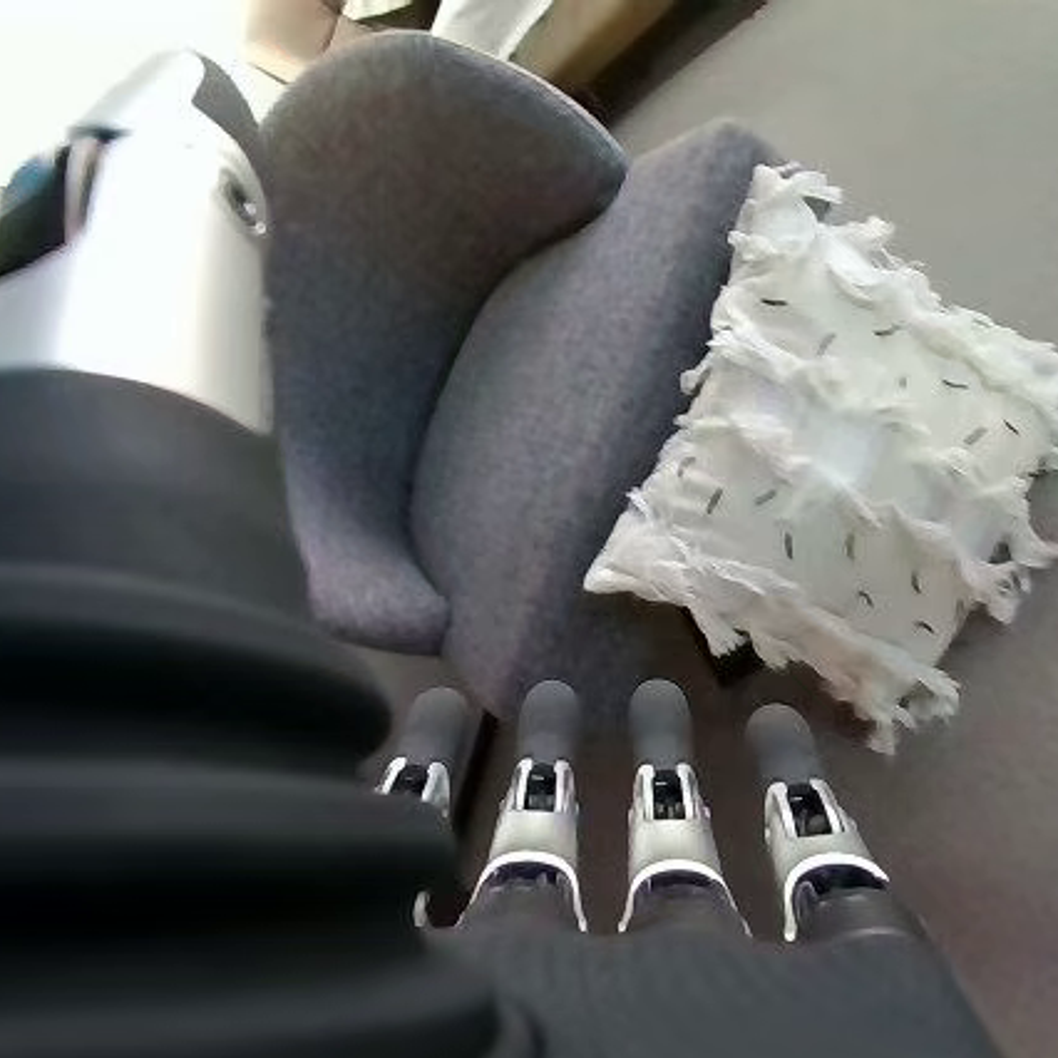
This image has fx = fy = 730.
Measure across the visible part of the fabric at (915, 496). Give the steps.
Real span ≈ 38.8 cm
Endpoints: (690, 374), (1041, 565)
Apparent span = √((1041 - 690)² + (565 - 374)²) = 400 px
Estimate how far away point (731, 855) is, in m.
0.94
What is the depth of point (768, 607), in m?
0.64
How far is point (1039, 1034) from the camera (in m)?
0.63
